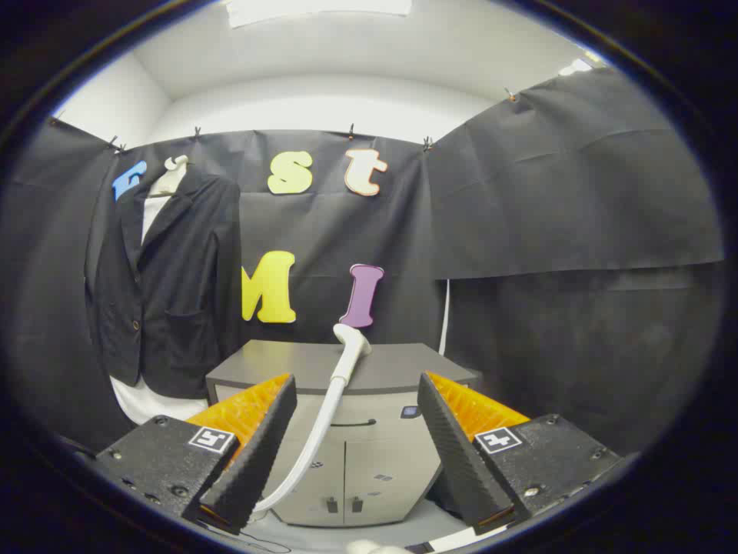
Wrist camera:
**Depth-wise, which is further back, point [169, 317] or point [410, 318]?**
point [410, 318]

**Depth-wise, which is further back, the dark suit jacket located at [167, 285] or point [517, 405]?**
point [517, 405]

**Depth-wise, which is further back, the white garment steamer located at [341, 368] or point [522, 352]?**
point [522, 352]

